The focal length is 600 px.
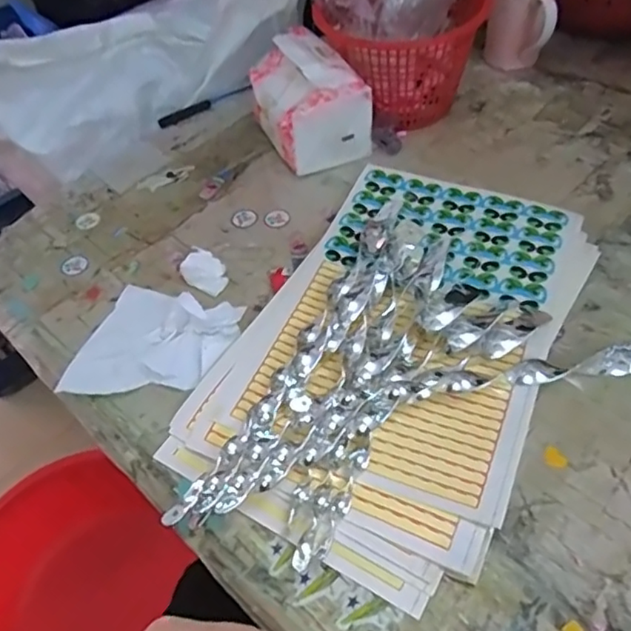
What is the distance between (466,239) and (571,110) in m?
0.27

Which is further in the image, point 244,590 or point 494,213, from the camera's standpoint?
point 494,213

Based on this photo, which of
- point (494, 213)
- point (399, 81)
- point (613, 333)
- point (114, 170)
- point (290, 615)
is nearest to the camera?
point (290, 615)

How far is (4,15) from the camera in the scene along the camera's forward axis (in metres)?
1.75

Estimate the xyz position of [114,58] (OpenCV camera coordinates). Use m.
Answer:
(-0.249, -0.317, 0.737)

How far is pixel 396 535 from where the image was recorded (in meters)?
0.40

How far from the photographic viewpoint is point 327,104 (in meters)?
0.61

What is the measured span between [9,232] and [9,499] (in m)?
0.57

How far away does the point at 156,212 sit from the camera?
2.118 feet

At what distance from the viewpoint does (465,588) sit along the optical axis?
0.38 meters

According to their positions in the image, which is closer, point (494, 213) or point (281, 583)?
point (281, 583)

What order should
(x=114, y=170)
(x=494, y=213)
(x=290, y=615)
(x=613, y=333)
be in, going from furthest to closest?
(x=114, y=170) → (x=494, y=213) → (x=613, y=333) → (x=290, y=615)

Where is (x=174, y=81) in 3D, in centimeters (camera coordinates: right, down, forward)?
(-17.7, -29.4, 74.9)

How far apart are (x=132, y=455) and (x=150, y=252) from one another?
229 mm

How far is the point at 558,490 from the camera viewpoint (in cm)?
41.3

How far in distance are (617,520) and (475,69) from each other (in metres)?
0.58

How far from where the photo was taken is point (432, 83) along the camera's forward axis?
0.65m

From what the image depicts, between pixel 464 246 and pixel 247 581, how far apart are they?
0.34m

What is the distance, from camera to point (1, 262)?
60.8 centimetres

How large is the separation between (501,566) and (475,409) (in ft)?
0.36

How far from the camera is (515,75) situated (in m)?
0.75

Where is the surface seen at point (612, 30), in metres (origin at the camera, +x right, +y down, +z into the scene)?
(0.380, -0.364, 0.762)

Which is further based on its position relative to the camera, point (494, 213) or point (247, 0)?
point (247, 0)
